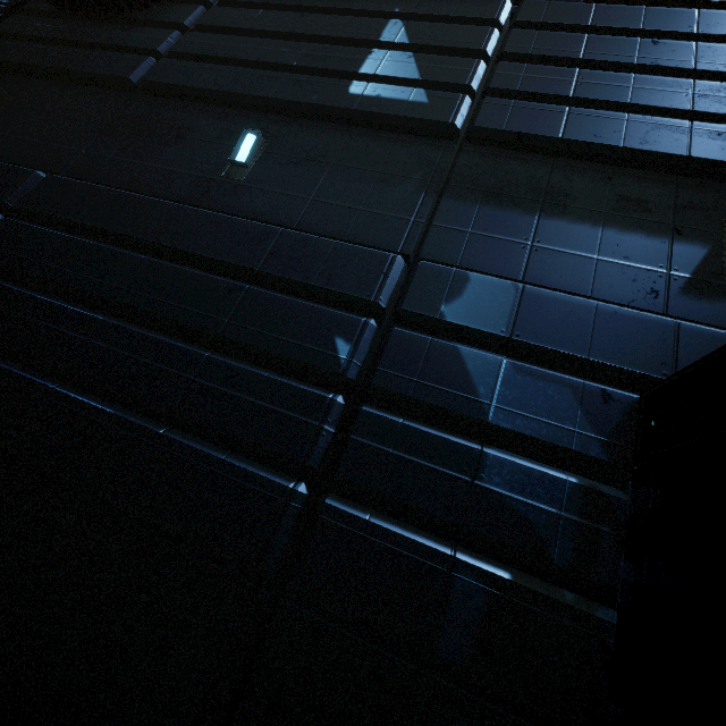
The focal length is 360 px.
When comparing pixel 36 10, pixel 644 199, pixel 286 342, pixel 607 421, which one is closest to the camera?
pixel 607 421

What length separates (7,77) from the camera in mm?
7473

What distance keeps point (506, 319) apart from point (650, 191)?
2.86m

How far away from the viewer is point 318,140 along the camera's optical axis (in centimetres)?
567

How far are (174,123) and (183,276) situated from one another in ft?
12.0

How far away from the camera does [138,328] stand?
4.31 metres

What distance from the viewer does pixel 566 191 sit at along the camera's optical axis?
4.75m

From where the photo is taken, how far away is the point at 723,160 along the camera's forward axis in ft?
14.5

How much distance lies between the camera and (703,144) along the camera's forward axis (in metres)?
4.56

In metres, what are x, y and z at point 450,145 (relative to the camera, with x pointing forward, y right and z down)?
(5.32, 1.29, -3.18)

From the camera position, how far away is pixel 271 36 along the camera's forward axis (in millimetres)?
6820

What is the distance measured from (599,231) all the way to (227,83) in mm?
6346

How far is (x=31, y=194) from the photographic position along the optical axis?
5477 mm

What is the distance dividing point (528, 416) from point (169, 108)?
7.69 meters

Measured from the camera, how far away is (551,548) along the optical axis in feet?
9.63

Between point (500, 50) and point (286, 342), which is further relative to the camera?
point (500, 50)

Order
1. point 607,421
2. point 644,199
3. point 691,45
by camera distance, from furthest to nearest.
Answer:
point 691,45, point 644,199, point 607,421

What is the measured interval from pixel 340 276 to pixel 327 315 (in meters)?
0.56

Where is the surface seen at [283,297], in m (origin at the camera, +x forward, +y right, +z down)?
(4.23, -0.93, -0.76)

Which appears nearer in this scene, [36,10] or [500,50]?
[500,50]

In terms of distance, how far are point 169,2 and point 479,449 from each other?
10.8m

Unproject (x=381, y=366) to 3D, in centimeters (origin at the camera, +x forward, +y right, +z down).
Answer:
(374, 19, 4)

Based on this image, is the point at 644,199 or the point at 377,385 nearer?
the point at 377,385
